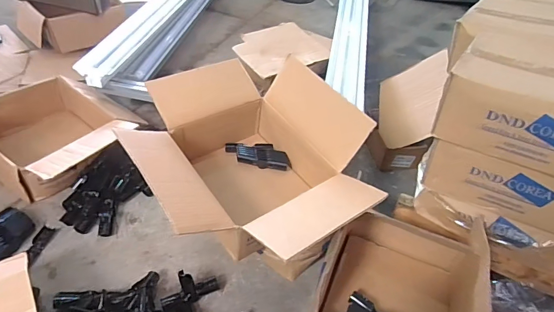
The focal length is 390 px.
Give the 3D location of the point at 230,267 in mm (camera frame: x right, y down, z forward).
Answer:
(-115, 277, 971)

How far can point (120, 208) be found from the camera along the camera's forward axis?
107.0 cm

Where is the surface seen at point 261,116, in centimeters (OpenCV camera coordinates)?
(-4.1, -10.7, 106.0)

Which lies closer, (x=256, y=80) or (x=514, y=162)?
(x=514, y=162)

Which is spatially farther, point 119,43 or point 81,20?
point 81,20

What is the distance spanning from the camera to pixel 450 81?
699 millimetres

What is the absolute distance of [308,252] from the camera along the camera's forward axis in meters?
0.916

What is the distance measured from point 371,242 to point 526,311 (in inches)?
13.72

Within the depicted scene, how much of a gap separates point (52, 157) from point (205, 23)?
1093 millimetres

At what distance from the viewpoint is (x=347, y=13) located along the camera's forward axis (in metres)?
1.652

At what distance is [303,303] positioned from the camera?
91.9 centimetres

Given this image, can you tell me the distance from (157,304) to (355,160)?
2.373 feet

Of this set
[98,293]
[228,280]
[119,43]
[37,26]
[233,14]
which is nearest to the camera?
[98,293]

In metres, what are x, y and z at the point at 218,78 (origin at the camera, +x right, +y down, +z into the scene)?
(-0.148, -0.198, 0.997)

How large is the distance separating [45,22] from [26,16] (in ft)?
0.318

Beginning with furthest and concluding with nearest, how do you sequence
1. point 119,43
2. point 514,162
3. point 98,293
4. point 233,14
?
1. point 233,14
2. point 119,43
3. point 98,293
4. point 514,162

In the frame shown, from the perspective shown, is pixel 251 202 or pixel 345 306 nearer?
pixel 345 306

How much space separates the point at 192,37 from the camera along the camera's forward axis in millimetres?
1726

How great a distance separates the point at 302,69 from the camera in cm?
92.7

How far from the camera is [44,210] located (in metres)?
1.029

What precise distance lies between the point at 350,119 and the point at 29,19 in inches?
54.69

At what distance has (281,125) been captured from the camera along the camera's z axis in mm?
1005

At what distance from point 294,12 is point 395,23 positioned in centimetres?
51.4
